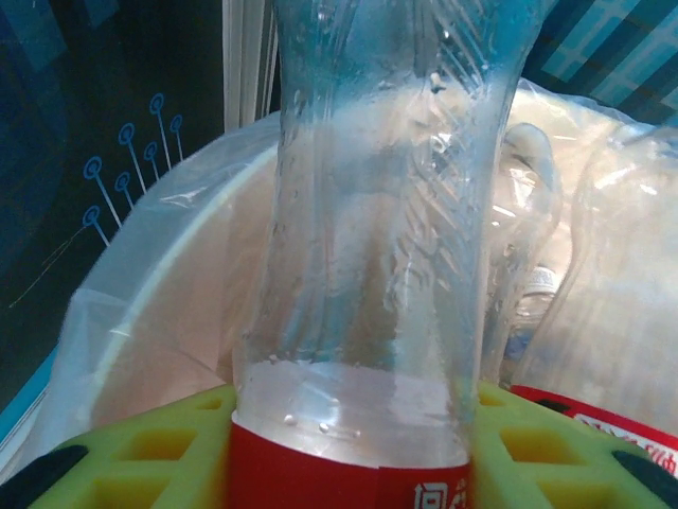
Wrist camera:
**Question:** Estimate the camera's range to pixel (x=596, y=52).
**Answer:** 294 mm.

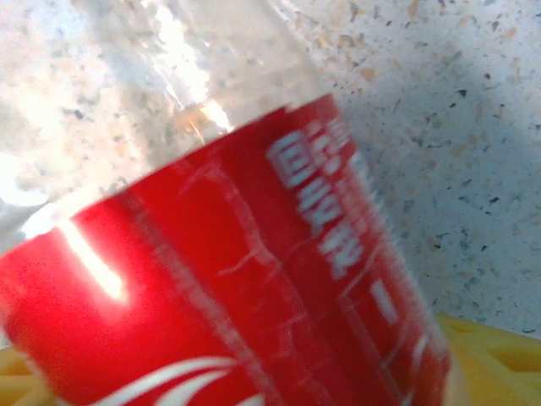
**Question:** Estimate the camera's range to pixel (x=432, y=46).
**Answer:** 81 mm.

